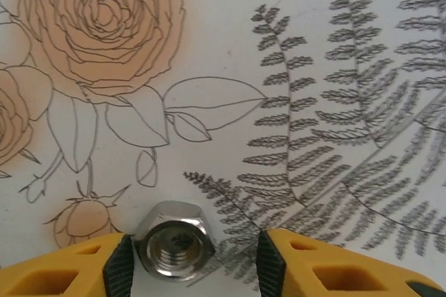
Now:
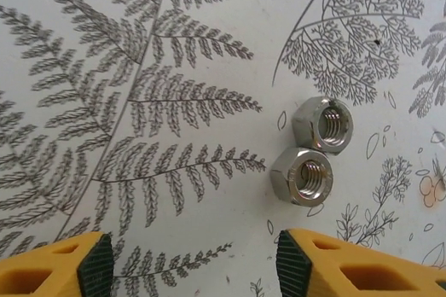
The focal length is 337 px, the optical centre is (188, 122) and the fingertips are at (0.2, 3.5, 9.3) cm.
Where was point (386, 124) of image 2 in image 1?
out of view
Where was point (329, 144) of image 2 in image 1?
out of view
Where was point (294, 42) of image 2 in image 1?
out of view
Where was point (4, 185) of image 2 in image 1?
[336, 99]
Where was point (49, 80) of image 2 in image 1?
[419, 0]
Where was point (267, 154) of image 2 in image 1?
out of view
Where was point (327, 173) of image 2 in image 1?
out of view
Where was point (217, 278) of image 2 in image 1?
out of view
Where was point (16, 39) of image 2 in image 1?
out of view
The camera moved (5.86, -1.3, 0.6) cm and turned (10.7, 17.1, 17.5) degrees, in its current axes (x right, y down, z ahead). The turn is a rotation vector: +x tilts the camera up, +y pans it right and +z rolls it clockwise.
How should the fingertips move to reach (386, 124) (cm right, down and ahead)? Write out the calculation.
Match in image 1: out of view, so can't triangulate
Depth by eye ≈ 13.5 cm
Right of the camera = (x - centre x) · depth / focal length = (386 - 188) · 13.5 / 337 = 7.9 cm
Down from the camera = (y - centre y) · depth / focal length = (124 - 122) · 13.5 / 337 = 0.1 cm
Offset = (right, down, depth) - fingertips = (7.9, 0.1, 13.5) - (0.2, 3.5, 9.3) = (7.7, -3.4, 4.2) cm
Between the fingers? no
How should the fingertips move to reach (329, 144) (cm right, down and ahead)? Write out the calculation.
Match in image 1: out of view, so can't triangulate
Depth by eye ≈ 11.4 cm
Right of the camera = (x - centre x) · depth / focal length = (329 - 188) · 11.4 / 337 = 4.8 cm
Down from the camera = (y - centre y) · depth / focal length = (144 - 122) · 11.4 / 337 = 0.7 cm
Offset = (right, down, depth) - fingertips = (4.8, 0.7, 11.4) - (0.2, 3.5, 9.3) = (4.6, -2.8, 2.1) cm
Between the fingers? no
